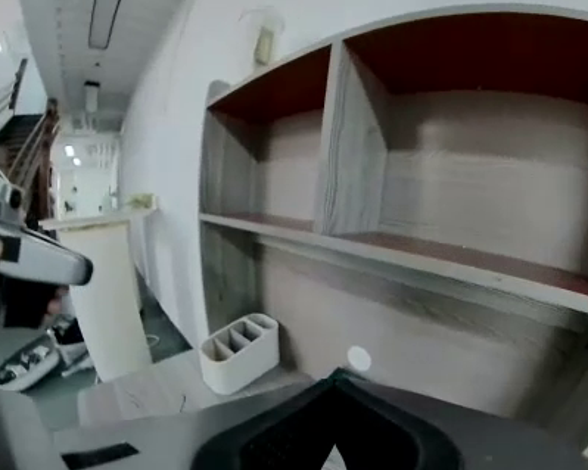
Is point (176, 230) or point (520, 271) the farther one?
point (176, 230)

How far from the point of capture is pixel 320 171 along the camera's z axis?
0.718 ft

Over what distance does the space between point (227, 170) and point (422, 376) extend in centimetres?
52.7

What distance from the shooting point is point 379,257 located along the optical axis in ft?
0.573

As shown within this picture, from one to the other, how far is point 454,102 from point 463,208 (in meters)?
0.142

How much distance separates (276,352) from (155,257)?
3.982ft

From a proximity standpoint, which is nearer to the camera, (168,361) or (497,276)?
(497,276)

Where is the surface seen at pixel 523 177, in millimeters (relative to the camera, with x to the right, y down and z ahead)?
(253, -77, 169)

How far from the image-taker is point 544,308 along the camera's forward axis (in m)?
0.144

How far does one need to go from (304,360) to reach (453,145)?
491 millimetres

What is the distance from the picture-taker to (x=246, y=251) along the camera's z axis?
0.528 metres

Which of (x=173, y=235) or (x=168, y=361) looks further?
(x=173, y=235)

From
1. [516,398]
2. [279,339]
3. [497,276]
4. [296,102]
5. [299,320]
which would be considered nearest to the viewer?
[497,276]

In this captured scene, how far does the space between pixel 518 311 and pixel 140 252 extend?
2.240m

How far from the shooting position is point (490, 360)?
19.0 centimetres

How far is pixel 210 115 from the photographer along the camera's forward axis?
421mm

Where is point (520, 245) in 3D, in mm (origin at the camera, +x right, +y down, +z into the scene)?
(256, 3, 174)

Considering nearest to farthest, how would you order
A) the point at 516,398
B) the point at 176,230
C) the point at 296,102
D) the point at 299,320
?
the point at 516,398 → the point at 296,102 → the point at 299,320 → the point at 176,230

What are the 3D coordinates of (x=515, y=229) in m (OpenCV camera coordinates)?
(0.249, -0.016, 0.179)

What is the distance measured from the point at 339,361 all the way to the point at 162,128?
1.380 meters

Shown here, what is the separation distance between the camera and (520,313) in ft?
0.545

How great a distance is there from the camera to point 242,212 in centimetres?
50.5

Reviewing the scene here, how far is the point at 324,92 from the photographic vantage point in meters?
0.319
